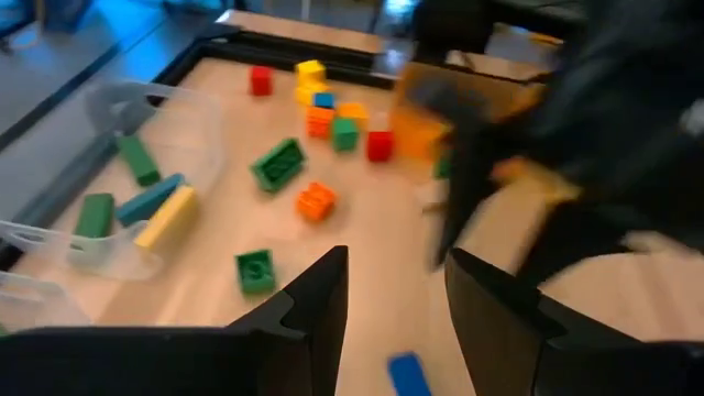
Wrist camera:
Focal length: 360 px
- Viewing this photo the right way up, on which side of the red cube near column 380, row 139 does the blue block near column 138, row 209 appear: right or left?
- Left
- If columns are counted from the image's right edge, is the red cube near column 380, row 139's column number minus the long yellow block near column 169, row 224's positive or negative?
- Negative
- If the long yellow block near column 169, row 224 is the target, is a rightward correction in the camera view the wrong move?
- Yes
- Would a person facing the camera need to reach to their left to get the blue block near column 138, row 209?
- No
